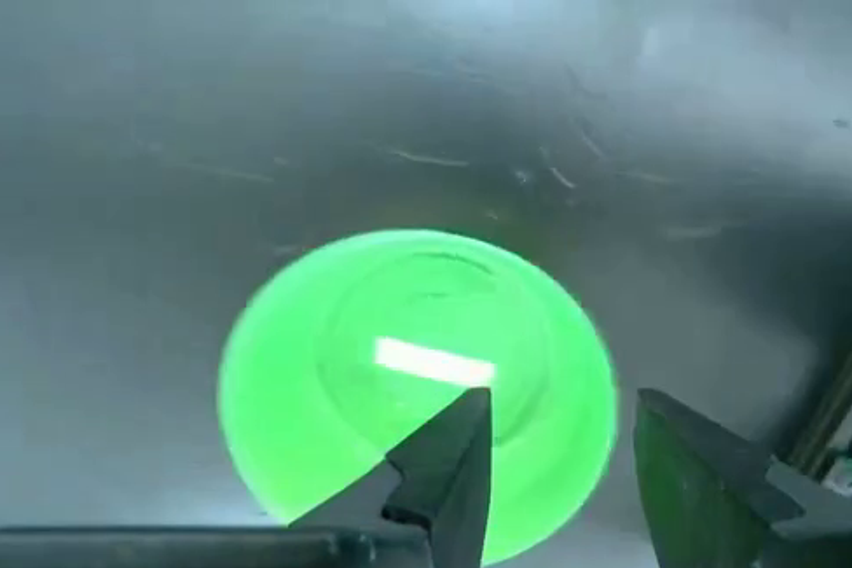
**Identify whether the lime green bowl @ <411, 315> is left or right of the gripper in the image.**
Left

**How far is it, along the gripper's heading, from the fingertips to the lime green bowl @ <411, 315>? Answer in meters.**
About 0.097 m

